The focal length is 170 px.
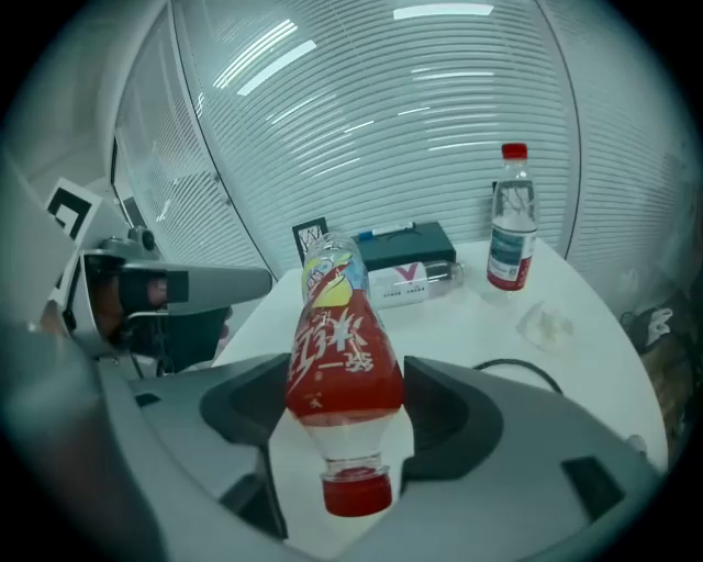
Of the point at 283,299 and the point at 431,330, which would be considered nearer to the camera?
the point at 431,330

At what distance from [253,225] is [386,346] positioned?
0.638 meters

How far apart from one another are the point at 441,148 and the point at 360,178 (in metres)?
0.204

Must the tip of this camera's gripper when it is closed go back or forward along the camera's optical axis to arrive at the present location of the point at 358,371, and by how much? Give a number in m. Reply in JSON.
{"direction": "back", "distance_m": 0.042}

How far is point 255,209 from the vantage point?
0.503 metres

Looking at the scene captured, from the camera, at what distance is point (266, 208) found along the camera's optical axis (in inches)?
19.38

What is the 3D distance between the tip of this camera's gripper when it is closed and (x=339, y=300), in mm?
43

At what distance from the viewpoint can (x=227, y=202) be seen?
0.485 m

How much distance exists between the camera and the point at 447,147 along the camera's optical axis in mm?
287

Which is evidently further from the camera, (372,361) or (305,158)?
(305,158)

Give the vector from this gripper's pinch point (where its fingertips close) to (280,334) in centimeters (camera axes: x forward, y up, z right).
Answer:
(23.0, -6.8, -14.3)

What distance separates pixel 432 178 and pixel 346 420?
17.88 inches

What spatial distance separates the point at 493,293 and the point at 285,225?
0.579 metres

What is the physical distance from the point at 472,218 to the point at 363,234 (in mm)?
290

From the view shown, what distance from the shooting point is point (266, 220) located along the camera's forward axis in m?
0.520

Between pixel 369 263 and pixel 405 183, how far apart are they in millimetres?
226

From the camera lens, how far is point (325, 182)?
0.410 metres

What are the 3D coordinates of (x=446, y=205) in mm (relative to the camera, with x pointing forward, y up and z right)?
(364, 182, 240)

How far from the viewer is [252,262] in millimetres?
643

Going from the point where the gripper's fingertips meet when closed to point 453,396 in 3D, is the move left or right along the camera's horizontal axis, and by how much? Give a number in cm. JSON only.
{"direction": "right", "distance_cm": 4.5}

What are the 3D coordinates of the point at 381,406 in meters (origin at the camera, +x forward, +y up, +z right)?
(0.063, -0.057, 0.014)

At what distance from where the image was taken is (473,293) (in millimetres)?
256

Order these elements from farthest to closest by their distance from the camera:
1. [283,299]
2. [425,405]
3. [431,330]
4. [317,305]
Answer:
[283,299], [431,330], [317,305], [425,405]

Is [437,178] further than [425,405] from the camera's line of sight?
Yes

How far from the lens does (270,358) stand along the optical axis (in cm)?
7.9

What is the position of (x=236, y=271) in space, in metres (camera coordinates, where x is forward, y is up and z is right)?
(0.100, 0.005, -0.076)

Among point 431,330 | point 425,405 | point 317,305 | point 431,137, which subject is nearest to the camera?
point 425,405
